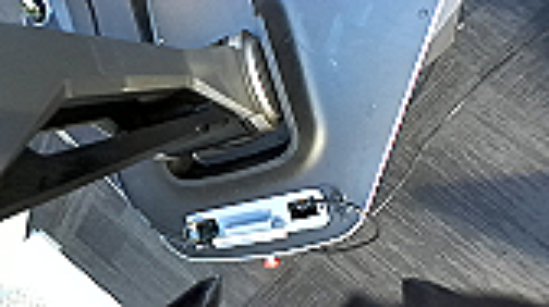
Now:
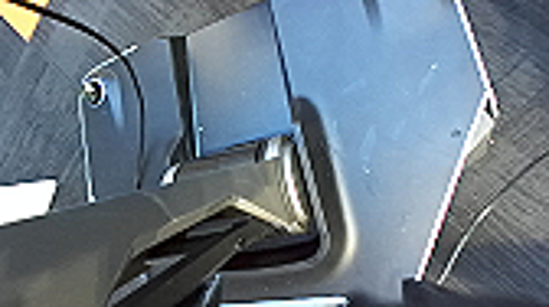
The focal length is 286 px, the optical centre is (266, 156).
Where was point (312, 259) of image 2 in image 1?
[283, 155]
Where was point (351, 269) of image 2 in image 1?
[320, 162]
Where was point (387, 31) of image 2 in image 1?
out of view
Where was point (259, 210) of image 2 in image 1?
[219, 96]
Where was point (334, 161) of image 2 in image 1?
[302, 57]
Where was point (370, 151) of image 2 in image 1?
[337, 42]
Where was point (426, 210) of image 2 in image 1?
[391, 98]
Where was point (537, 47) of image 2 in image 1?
out of view
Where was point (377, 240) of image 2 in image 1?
[345, 131]
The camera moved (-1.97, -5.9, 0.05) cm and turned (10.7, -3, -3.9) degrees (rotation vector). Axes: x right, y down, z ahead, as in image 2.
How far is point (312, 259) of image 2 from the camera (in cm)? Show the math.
Match in image 1: (283, 155)
Lens distortion: small
Without the rotation = (283, 155) rotated by (-10.7, 3, 3.9) degrees = (297, 211)
Parallax in y = 211 − 259 = -48 px
Pixels from centre = 211 − 156 = 55 px
Depth = (focal length × move down − pixels from centre × move ahead) ÷ parallax = (286 × (-5.9) − 55 × 0.05) ÷ (-48) = (-1687.4 − 2.75) ÷ (-48) = -1690.15 ÷ (-48) = 35.2 cm
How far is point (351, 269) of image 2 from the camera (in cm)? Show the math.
Match in image 1: (320, 162)
Lens distortion: small
Without the rotation = (320, 162) rotated by (-10.7, 3, 3.9) degrees = (335, 221)
Parallax in y = 221 − 269 = -48 px
Pixels from centre = 221 − 156 = 65 px
Depth = (focal length × move down − pixels from centre × move ahead) ÷ parallax = (286 × (-5.9) − 65 × 0.05) ÷ (-48) = (-1687.4 − 3.25) ÷ (-48) = -1690.65 ÷ (-48) = 35.2 cm
